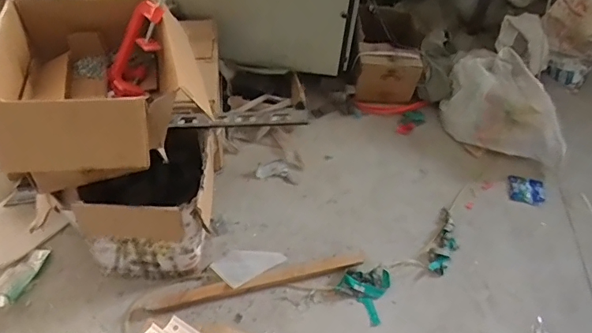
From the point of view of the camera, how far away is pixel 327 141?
190.7 centimetres

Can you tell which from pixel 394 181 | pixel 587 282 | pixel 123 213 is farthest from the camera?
pixel 394 181

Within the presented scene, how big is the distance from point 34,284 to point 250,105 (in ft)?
3.17

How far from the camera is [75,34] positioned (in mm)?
1271

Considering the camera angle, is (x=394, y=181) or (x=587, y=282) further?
(x=394, y=181)

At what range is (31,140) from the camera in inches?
40.12

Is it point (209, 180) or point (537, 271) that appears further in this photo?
point (537, 271)

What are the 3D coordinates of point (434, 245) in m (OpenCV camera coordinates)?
(0.463, 0.262, 1.616)

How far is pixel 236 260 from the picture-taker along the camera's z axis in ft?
5.22

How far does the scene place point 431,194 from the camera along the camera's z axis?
1778 mm

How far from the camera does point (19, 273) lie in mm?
1434

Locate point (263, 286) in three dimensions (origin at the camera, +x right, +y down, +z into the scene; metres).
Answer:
(-0.102, 0.373, 1.507)

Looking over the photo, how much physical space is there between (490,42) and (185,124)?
1.65 metres

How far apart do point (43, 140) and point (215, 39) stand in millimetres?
823

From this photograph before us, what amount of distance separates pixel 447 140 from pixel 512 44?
553 millimetres

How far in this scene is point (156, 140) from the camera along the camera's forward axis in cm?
118.9

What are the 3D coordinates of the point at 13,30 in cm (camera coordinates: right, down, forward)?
(-68.2, -32.8, 116.6)

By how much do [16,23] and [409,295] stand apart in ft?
4.35

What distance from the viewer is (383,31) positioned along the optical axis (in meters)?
2.07

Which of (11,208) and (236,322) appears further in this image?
(11,208)

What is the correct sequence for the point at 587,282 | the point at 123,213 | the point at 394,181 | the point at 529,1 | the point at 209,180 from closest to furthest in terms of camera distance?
the point at 123,213, the point at 209,180, the point at 587,282, the point at 394,181, the point at 529,1

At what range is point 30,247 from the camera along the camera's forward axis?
1661 mm

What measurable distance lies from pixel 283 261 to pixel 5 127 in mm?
897
